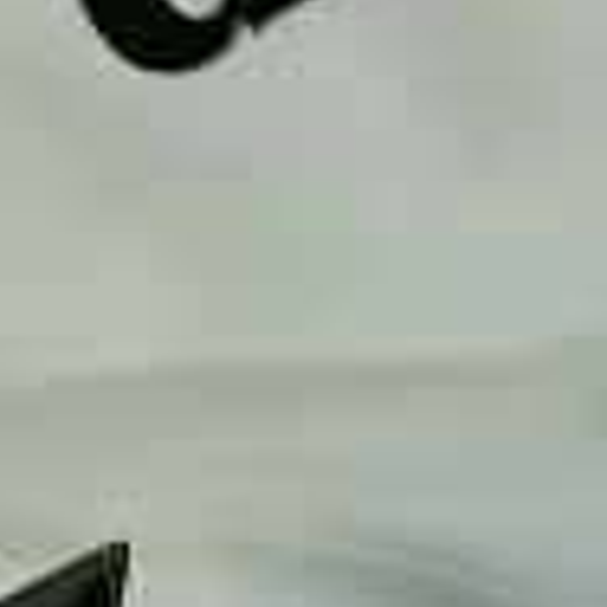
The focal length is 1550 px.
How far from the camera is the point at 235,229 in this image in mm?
265

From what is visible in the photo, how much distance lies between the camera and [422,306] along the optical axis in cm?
28.0

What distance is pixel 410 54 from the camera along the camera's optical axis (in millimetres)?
268

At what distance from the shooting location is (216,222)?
264 mm

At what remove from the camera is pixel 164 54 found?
0.255 m

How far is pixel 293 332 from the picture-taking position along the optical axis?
0.272 m

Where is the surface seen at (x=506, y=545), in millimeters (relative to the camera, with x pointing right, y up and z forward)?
(39, -46, 292)

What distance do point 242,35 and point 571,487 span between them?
106mm

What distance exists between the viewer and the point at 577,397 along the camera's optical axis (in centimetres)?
29.2

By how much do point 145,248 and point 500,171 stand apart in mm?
66

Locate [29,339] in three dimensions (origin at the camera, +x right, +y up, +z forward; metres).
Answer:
(-0.045, -0.006, 0.258)

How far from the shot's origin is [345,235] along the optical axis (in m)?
0.272

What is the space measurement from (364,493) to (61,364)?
61mm

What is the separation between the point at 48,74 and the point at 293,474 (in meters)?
0.082

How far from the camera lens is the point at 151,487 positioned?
27.0 centimetres

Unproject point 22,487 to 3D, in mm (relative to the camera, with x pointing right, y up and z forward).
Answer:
(-47, -31, 263)

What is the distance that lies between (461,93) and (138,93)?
0.057 metres

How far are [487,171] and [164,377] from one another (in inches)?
2.69
